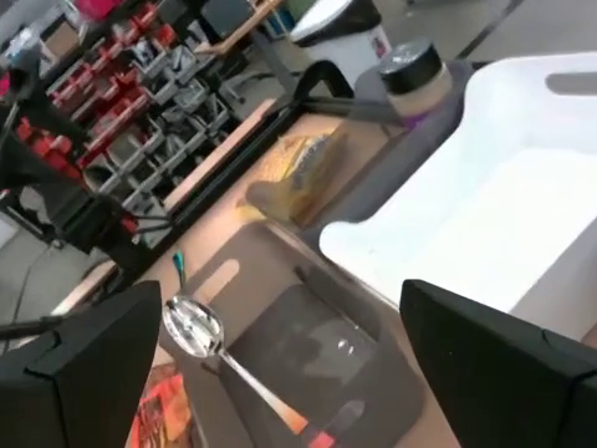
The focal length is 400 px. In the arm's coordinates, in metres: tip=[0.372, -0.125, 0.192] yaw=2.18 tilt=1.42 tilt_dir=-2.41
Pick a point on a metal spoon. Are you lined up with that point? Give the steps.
Metal spoon: at (215, 349)
Spot straight below the gripper: below the image
Error right in the image ≈ -0.145 m
Error up in the image ≈ 0.152 m
Image right, in the arm's axes = (cos(yaw), sin(yaw)) = (cos(2.18), sin(2.18)) = (-0.572, 0.820)
Image up, in the arm's axes = (-sin(yaw), cos(yaw)) = (-0.820, -0.572)
Move = error right × image right + error up × image up = -0.145 × (-0.572, 0.820) + 0.152 × (-0.820, -0.572) = (-0.042, -0.206) m
Target = tip + move = (0.372, -0.125) + (-0.042, -0.206) = (0.330, -0.331) m
Distance to move = √((-0.042)² + (-0.206)²) = 0.210 m
Lined up (within 0.02 m)? 0.210 ≥ 0.02, so no
